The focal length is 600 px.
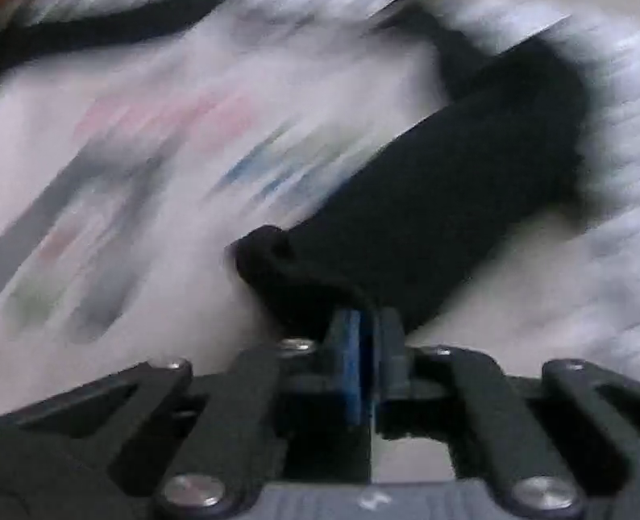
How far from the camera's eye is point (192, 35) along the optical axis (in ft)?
1.234

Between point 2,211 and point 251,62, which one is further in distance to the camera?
point 251,62

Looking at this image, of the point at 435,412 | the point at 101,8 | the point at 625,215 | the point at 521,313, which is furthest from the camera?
the point at 101,8

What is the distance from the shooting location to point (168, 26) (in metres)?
0.382

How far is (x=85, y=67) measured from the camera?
37.7 cm

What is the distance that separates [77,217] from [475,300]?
0.198 metres

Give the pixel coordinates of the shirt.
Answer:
(60, 156)

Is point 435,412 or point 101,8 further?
point 101,8

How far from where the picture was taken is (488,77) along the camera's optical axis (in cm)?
29.4

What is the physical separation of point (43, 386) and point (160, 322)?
6.0 centimetres

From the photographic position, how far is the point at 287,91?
1.075ft

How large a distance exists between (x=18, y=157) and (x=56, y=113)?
4.2 centimetres

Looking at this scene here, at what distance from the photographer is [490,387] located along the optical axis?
87 millimetres

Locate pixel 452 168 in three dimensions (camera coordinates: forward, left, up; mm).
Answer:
(240, -54, 37)

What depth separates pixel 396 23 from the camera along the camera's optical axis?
1.150 ft

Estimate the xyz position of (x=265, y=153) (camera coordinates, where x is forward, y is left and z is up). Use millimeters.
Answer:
(302, 28, 54)

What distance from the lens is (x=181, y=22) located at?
1.256 feet

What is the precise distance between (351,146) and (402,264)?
3.95 inches
